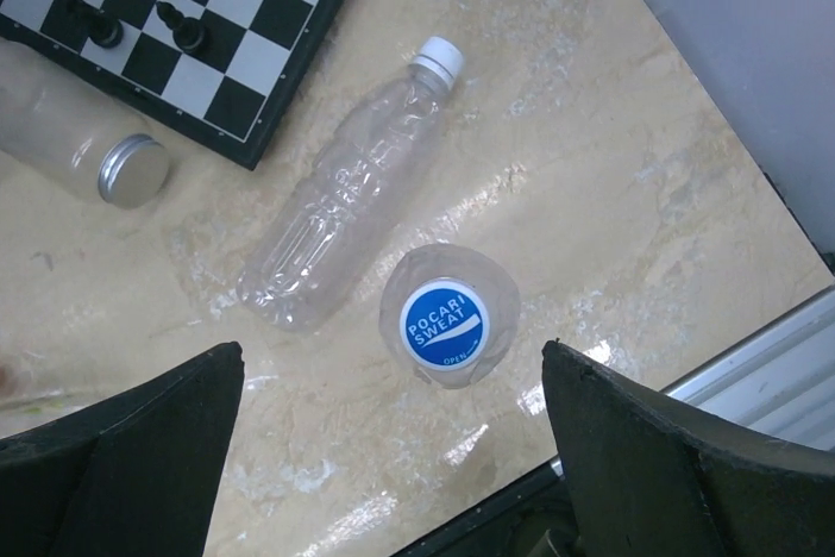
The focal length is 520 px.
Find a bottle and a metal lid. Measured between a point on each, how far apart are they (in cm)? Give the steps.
Bottle: pixel (320, 244), depth ~ 33.2 cm
Metal lid: pixel (135, 166), depth ~ 34.1 cm
Gap across the image ~ 13.6 cm
Depth gap = 34.1 - 33.2 = 0.9 cm
Total distance = sqrt(gap across the image**2 + depth gap**2) = sqrt(13.6**2 + 0.9**2) = 13.6 cm
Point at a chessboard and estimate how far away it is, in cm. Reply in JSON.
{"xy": [201, 60], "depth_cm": 36.6}
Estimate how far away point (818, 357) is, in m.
0.350
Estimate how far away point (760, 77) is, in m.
0.327
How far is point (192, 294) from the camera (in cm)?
39.1
